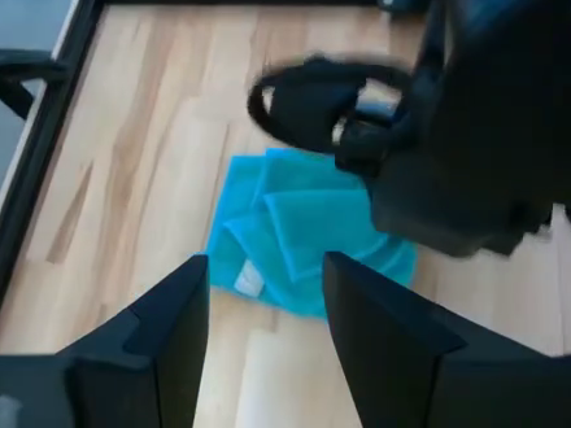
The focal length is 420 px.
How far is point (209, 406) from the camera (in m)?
0.32
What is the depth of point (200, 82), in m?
0.42
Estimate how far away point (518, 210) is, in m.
0.15
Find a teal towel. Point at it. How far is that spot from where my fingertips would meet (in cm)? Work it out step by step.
Where the fingertips would meet: pixel (263, 272), depth ≈ 11.0 cm
Teal towel: pixel (305, 226), depth ≈ 34.1 cm
Ahead = object depth - fingertip depth = 34.1 - 11.0 = 23.1 cm
Right of the fingertips ≈ 5.5 cm
Down from the fingertips ≈ 0.3 cm
Distance = sqrt(ahead^2 + right^2 + down^2) = sqrt(23.1^2 + 5.5^2 + 0.3^2) = 23.7 cm
